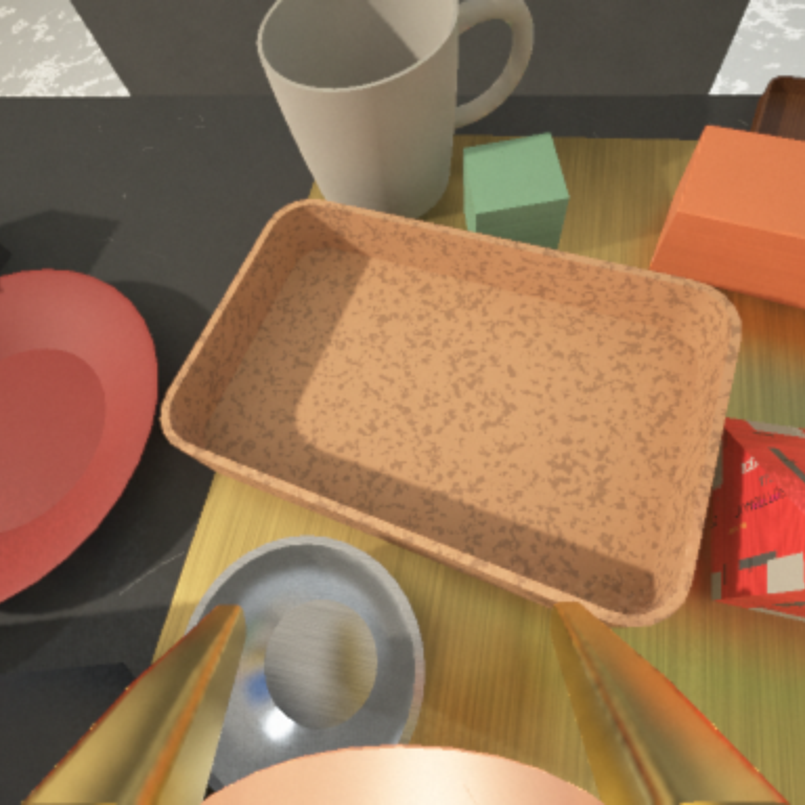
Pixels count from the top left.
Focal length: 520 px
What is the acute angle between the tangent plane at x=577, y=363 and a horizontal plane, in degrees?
0

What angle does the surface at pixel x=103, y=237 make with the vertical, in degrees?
90

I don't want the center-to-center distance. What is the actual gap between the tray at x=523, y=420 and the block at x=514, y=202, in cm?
0.6

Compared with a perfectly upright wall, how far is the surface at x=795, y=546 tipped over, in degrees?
0

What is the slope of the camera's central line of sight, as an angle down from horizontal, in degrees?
66

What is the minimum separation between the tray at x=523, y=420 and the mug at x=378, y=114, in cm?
1.2

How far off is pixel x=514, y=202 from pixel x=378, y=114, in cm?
6.8

